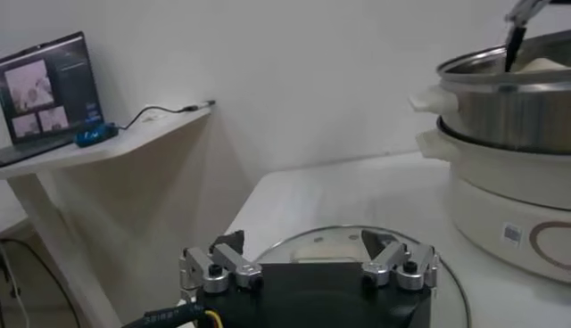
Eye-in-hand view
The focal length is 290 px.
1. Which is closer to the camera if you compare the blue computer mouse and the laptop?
the blue computer mouse
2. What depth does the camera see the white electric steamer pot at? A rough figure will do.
roughly 278 mm
